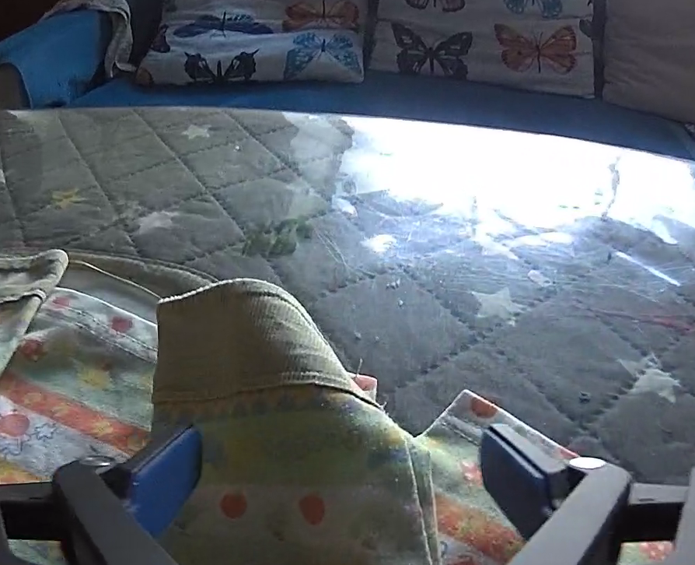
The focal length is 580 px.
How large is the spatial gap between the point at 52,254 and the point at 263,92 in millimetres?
1164

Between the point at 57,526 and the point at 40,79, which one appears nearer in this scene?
the point at 57,526

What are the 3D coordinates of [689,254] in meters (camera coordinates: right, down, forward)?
(0.187, -0.016, 0.277)

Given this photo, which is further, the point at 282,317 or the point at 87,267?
the point at 87,267

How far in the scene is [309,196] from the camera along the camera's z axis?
0.315 meters

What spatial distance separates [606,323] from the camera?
0.236 metres

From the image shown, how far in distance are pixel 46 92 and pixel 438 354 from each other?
4.430 feet

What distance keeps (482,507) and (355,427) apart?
0.171 ft

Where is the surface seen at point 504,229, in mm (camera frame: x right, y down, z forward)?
(81, -28, 291)

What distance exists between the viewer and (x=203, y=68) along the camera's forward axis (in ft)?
4.487

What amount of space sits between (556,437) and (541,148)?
0.779ft

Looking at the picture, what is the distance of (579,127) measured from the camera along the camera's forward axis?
1244 millimetres

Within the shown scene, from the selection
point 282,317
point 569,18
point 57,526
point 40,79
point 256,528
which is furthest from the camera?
point 569,18

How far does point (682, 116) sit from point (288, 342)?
5.133ft

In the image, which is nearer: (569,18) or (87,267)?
(87,267)

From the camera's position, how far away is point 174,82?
138.3cm

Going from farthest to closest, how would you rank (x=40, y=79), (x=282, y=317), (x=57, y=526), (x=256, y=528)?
(x=40, y=79) > (x=282, y=317) > (x=256, y=528) > (x=57, y=526)

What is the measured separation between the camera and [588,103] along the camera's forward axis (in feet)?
4.515

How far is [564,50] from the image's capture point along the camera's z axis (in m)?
1.377

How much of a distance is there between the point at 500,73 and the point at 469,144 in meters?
1.177

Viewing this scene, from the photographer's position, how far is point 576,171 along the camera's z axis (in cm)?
34.5

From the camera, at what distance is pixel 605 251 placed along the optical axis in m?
0.278

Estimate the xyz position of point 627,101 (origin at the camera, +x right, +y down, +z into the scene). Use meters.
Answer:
(0.762, -0.493, 1.386)
